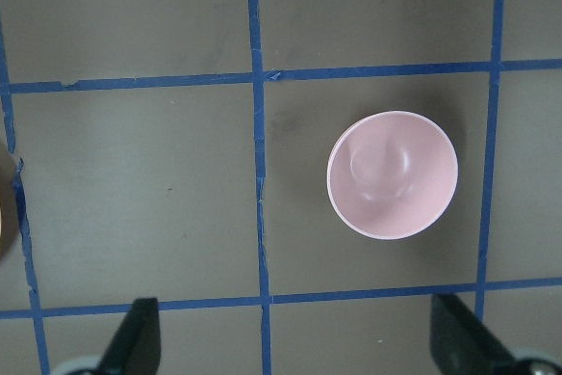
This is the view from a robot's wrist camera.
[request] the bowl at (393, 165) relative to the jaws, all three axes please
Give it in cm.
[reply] About 12.1 centimetres to the right, 0.7 centimetres up and 29.5 centimetres forward.
